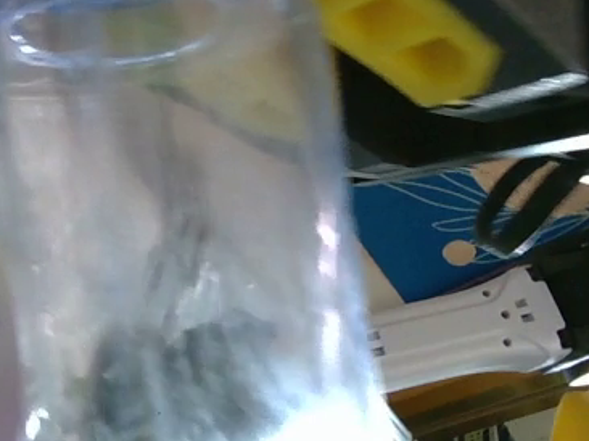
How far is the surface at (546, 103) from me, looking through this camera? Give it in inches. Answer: 4.0 in
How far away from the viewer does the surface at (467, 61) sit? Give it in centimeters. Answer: 8.6 cm
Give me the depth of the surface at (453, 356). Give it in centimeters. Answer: 41.8 cm
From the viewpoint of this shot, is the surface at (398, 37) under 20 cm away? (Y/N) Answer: Y
